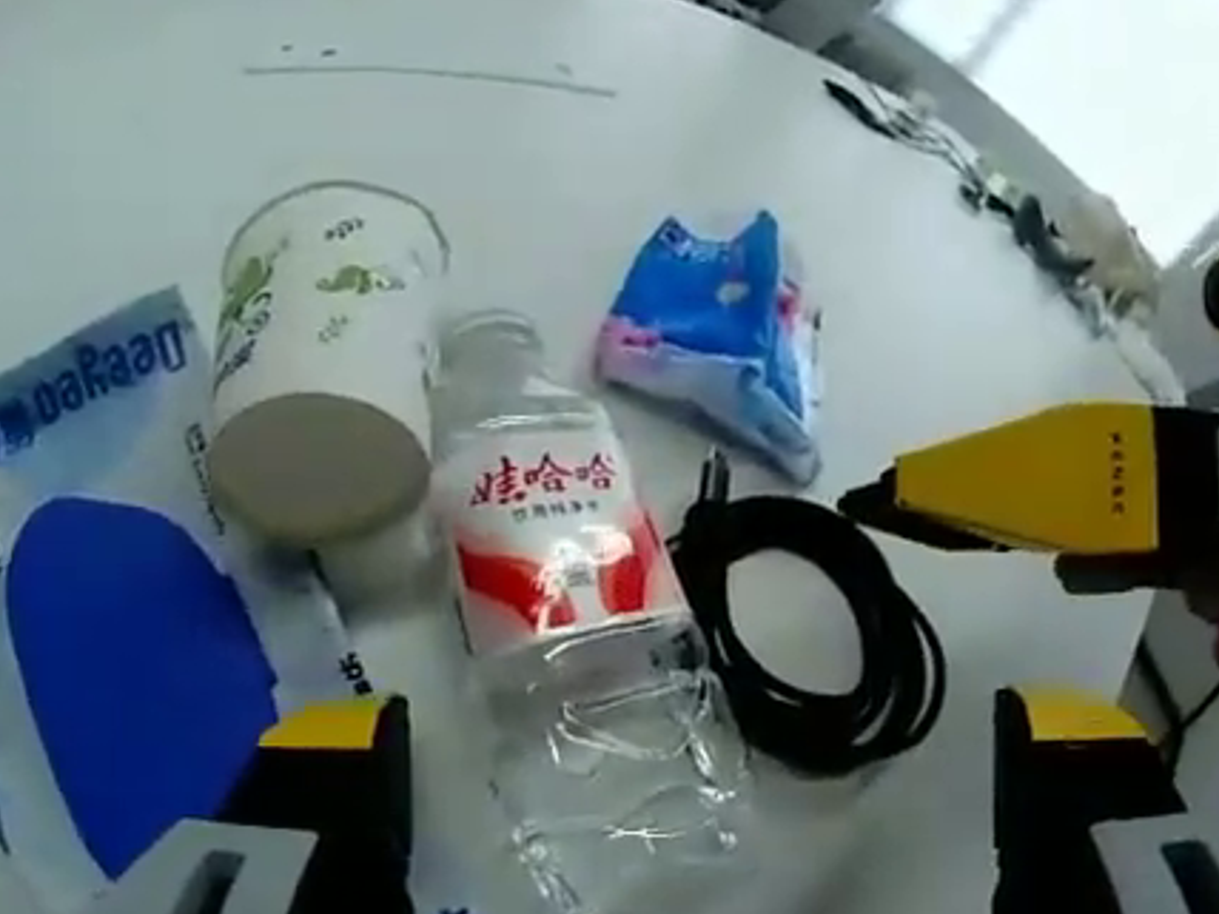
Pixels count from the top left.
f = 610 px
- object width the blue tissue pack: 10.7 centimeters
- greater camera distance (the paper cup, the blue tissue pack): The blue tissue pack
